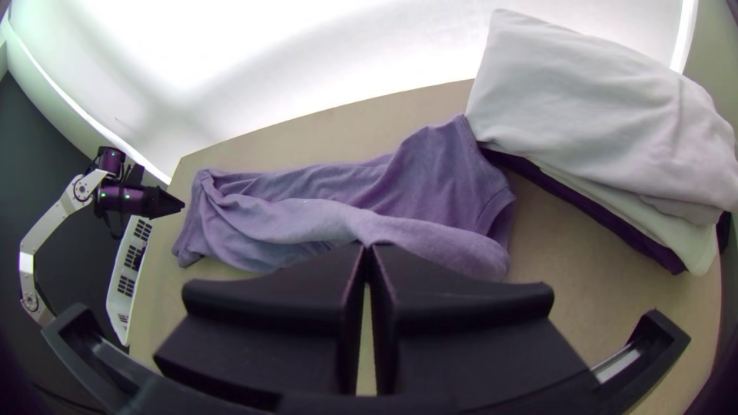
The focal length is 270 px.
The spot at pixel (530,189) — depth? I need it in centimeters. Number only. 25.7
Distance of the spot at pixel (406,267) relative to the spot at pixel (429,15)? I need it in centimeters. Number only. 40.8
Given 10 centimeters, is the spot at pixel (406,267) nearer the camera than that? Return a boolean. true
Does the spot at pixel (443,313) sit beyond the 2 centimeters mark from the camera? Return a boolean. true
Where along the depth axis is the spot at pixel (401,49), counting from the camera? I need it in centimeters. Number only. 41.4
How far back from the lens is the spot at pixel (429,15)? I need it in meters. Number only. 0.353
